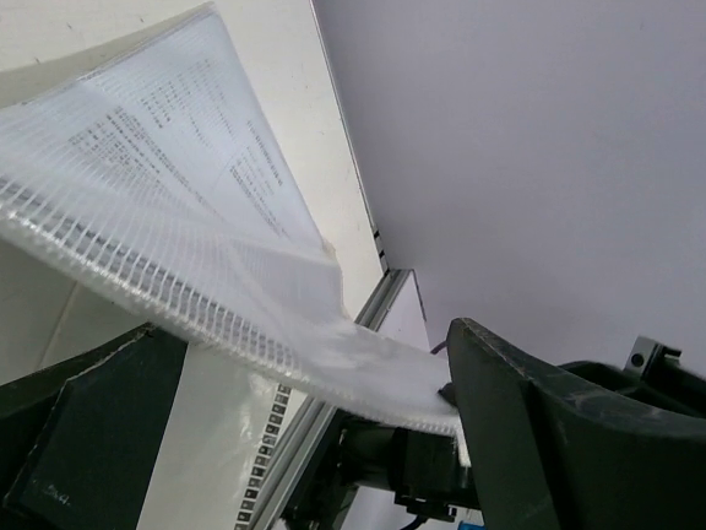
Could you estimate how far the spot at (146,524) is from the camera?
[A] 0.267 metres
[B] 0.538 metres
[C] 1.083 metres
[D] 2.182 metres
[A] 0.267 metres
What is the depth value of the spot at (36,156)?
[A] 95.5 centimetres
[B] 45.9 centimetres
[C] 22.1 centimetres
[C] 22.1 centimetres
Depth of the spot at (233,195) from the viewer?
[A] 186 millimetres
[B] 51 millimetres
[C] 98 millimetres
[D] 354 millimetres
[D] 354 millimetres
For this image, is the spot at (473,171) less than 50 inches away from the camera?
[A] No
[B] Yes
[B] Yes
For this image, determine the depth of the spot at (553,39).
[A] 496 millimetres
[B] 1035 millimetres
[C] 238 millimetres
[A] 496 millimetres
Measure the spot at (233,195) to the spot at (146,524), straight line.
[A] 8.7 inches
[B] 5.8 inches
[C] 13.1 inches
[A] 8.7 inches
